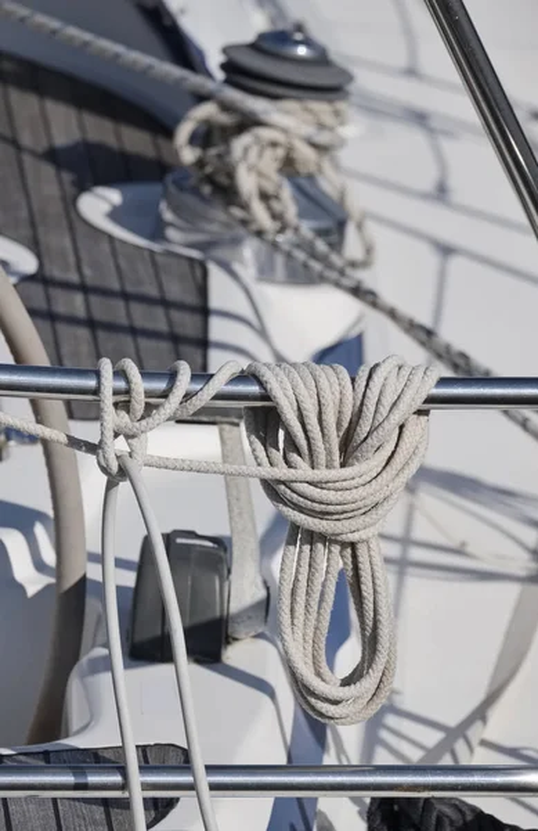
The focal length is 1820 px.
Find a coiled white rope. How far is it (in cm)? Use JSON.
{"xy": [269, 164], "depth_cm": 200.2}
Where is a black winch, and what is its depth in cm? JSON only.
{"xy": [285, 67], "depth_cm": 204.0}
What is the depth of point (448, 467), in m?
1.927
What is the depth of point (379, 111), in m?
2.429
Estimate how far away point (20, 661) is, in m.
1.583
